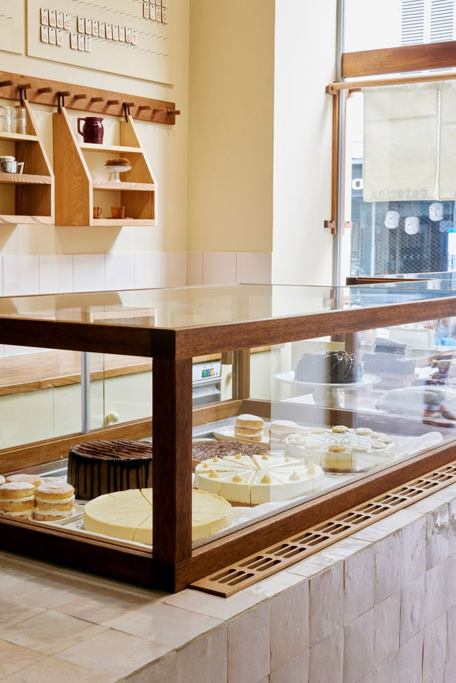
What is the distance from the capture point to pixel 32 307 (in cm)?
146

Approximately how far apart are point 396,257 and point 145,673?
425cm

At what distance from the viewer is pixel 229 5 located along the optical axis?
4.73 meters

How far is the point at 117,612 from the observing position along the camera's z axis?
3.64 feet

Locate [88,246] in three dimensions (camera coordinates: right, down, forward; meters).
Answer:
(-0.73, -0.50, 4.31)

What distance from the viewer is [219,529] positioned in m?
1.28

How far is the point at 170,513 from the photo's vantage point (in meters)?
1.16

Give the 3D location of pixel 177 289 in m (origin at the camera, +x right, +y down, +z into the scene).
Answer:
(-0.12, -0.12, 1.97)

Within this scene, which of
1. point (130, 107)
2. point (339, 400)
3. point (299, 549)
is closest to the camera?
point (299, 549)

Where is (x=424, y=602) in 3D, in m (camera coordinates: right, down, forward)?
(0.38, 0.50, 1.57)

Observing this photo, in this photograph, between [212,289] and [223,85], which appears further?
[223,85]

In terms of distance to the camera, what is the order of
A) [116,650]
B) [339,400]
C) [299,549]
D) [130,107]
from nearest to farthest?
[116,650] → [299,549] → [339,400] → [130,107]

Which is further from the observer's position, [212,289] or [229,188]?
[229,188]

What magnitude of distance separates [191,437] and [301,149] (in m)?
3.92

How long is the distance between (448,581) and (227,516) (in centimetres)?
61

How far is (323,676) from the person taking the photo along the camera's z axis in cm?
128

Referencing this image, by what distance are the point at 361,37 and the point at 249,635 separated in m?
4.55

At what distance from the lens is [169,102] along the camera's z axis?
15.5 feet

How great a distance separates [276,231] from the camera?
473cm

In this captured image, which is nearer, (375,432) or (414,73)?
(375,432)

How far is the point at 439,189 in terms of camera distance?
4.78 m

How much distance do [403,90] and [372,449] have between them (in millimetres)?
3573

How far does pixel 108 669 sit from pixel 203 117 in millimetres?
4280
